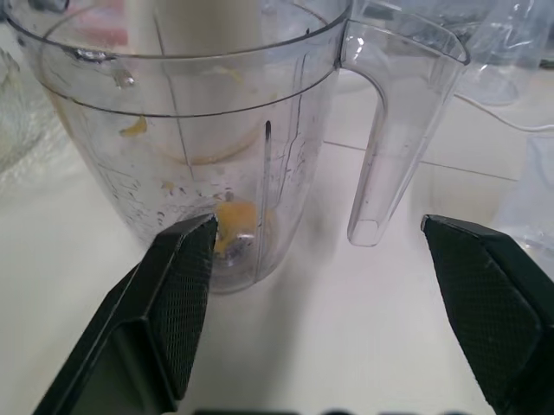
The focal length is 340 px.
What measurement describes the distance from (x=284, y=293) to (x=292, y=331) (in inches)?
0.96

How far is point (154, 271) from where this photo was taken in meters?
0.066

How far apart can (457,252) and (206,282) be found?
0.208 feet

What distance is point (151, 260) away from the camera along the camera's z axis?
69 mm

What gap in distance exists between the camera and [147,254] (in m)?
0.070

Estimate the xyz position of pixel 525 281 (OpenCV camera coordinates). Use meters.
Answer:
(0.047, 0.014, 0.064)

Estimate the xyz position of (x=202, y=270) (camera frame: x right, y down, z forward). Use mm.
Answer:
(-18, 16, 85)

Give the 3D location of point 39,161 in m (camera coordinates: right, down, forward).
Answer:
(-0.209, -0.041, 0.300)

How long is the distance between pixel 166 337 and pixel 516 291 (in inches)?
2.58

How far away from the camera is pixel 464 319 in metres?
0.080

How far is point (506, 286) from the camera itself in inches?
2.56

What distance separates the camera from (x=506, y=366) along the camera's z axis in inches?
2.56

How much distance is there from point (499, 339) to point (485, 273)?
13 mm

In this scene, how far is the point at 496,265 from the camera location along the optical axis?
0.068 meters

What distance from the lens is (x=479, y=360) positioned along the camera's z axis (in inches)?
2.91

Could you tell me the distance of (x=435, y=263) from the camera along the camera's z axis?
96 millimetres

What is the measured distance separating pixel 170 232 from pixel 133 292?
2.0 centimetres
